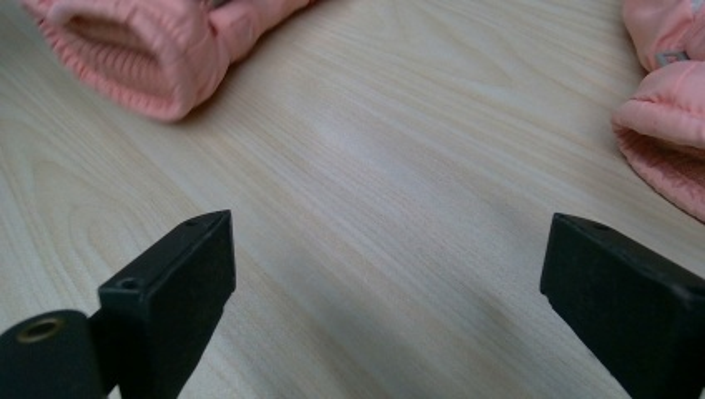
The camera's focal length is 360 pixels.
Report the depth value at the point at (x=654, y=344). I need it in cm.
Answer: That's 6.0 cm.
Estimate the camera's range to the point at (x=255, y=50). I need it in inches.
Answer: The depth is 7.5 in.
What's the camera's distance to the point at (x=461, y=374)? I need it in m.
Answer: The point at (x=461, y=374) sits about 0.110 m away.
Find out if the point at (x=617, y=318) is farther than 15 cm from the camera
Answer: no
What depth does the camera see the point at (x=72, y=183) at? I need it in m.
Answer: Close to 0.160 m.
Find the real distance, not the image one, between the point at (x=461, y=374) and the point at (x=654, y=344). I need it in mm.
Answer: Roughly 61 mm.
